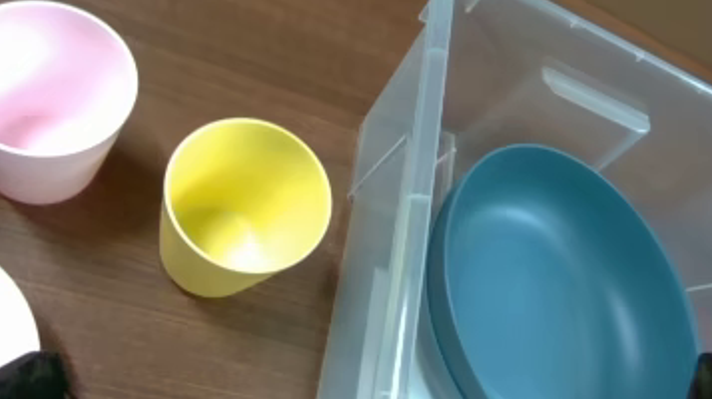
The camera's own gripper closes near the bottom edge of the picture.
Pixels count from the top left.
Robot self-check: advance 50 centimetres in gripper direction; still short of the pink cup at 34,74? Write 1 for yes and 0 for no. -> 0
Find the left/right offset of the yellow cup at 248,184 relative to the tips of the gripper. No need to be exact. -> left by 7 centimetres
Does the end effector need a leftward or rightward shift to align with the pink cup at 34,74? -> left
Project the fingertip-to-container at 513,74 vector onto the approach axis: how long is it? No need to be exact. -> ~31 centimetres
